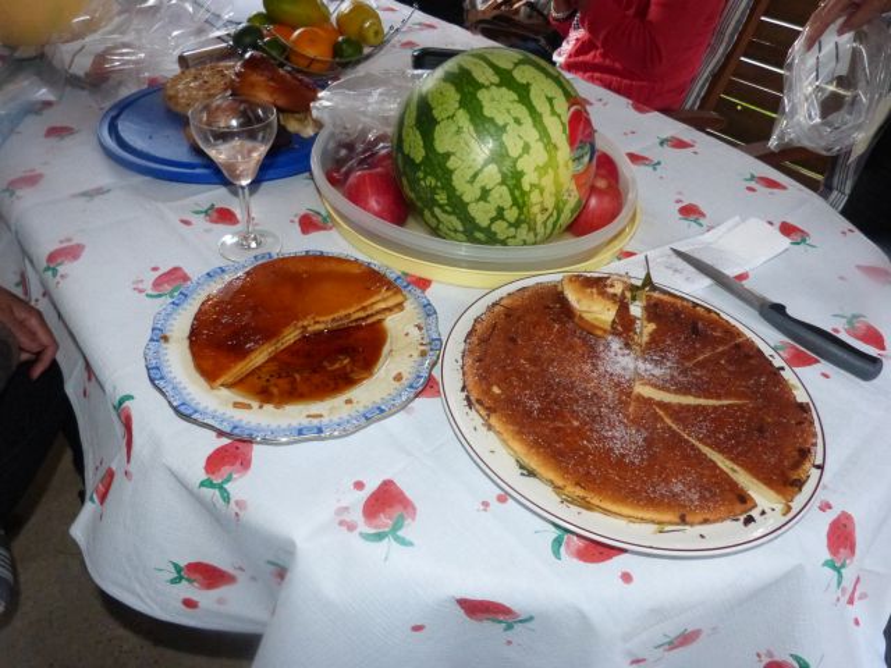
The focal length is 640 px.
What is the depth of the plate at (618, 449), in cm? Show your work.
Edges: (441, 391), (825, 447)
True size ≈ 31.6 cm
Size in the image = √((825 - 441)² + (447 - 391)²) = 388 px
Depth = focal length · true size / size in the image = 640 · 31.6 / 388 = 52.1 cm
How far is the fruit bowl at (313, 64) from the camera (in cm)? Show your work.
Edges: (229, 44), (407, 25)
True size ≈ 28.6 cm
Size in the image = √((407 - 229)² + (44 - 25)²) = 179 px
Depth = focal length · true size / size in the image = 640 · 28.6 / 179 = 102.3 cm
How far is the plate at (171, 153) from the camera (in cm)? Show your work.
Edges: (109, 108), (307, 172)
True size ≈ 27.8 cm
Size in the image = √((307 - 109)² + (172 - 108)²) = 208 px
Depth = focal length · true size / size in the image = 640 · 27.8 / 208 = 85.5 cm
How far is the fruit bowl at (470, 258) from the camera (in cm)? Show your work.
Edges: (324, 208), (639, 212)
True size ≈ 37.1 cm
Size in the image = √((639 - 324)² + (212 - 208)²) = 315 px
Depth = focal length · true size / size in the image = 640 · 37.1 / 315 = 75.4 cm
